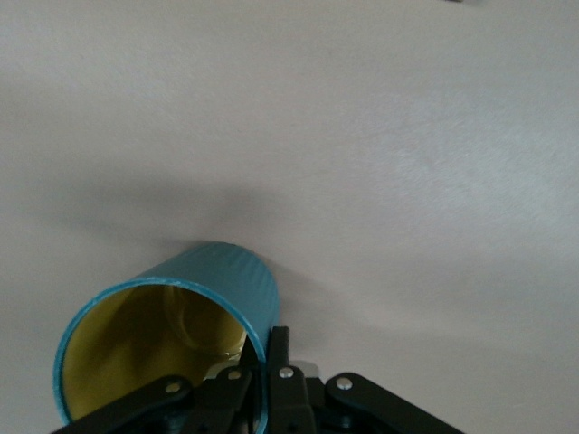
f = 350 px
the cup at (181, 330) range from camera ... 21.4 cm
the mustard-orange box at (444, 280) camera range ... not in frame
